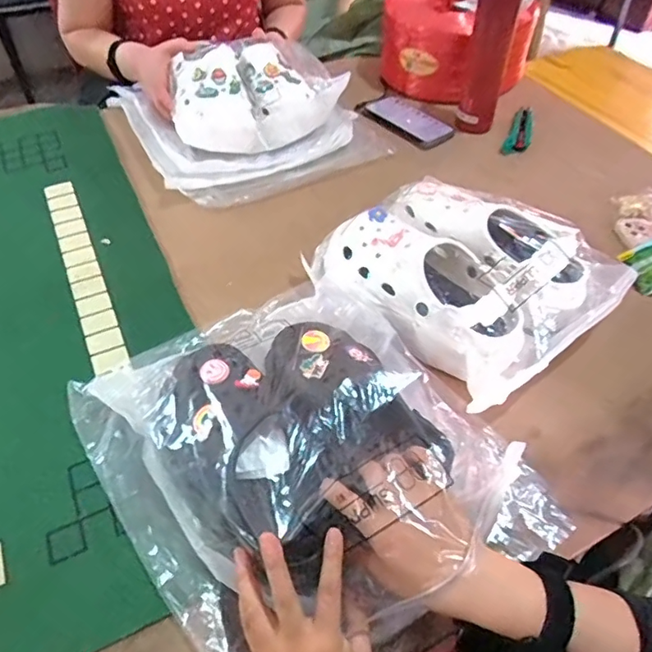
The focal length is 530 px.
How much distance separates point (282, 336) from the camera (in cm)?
52.6

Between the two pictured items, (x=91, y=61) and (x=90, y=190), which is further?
(x=91, y=61)

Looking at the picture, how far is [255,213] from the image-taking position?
0.751 m

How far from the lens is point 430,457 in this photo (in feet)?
1.360

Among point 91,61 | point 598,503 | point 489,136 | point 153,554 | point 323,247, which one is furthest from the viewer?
point 91,61

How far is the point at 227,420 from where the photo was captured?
0.463 m

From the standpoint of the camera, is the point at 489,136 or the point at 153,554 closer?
the point at 153,554

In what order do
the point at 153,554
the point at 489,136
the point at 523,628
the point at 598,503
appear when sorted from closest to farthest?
the point at 523,628
the point at 153,554
the point at 598,503
the point at 489,136

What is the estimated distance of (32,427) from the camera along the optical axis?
21.08 inches

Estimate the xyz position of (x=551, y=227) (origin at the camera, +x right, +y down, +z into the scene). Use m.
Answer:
(0.256, -0.111, 0.600)

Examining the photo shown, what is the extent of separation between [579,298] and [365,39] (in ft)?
2.371

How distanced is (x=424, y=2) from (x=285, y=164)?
1.275 ft

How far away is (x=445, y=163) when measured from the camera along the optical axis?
854mm

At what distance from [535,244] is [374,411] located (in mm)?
279

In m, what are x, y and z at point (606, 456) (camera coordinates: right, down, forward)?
(0.289, 0.134, 0.534)

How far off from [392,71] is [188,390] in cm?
71.6

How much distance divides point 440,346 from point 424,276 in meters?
0.077

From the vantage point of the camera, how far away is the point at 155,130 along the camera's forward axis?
2.720 feet

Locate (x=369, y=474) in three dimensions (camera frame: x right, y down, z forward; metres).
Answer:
(0.034, 0.118, 0.414)

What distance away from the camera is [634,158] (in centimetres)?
83.7

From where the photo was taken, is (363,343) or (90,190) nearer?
(363,343)

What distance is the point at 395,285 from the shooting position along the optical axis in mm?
584

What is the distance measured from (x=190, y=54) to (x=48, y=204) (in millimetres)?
328
